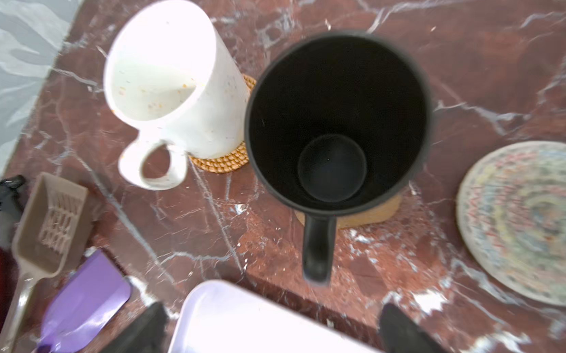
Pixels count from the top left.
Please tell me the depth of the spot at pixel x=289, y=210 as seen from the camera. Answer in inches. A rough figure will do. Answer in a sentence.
Measured from the camera, the spot at pixel x=289, y=210 is 9 in away.
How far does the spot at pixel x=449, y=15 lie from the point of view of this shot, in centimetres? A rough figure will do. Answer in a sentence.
From the viewpoint of this photo, the spot at pixel x=449, y=15 is 23 cm away.
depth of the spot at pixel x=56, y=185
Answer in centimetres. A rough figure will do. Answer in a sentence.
The z-distance from the camera to the spot at pixel x=56, y=185 is 26 cm.
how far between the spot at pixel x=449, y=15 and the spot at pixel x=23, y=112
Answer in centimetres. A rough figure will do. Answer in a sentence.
distance from the spot at pixel x=449, y=15 to the spot at pixel x=23, y=112 is roughly 61 cm
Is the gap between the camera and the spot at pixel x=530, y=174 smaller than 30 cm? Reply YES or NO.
YES
